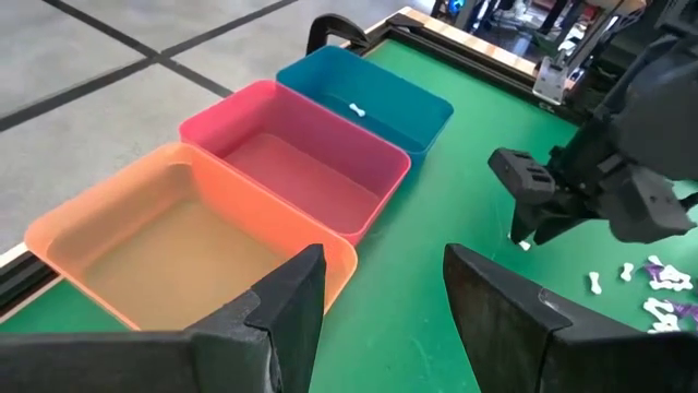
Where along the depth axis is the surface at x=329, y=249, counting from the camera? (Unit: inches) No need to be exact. Approximately 11 in.
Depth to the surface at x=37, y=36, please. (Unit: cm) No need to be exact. Looks like 156 cm.
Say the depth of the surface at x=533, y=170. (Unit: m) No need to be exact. Its depth is about 0.32 m.
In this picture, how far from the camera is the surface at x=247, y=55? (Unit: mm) Its depth is about 1901 mm.
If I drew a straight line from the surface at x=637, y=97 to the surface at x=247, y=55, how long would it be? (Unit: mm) Somewhere around 1972 mm.
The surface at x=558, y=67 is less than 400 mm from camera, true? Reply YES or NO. NO
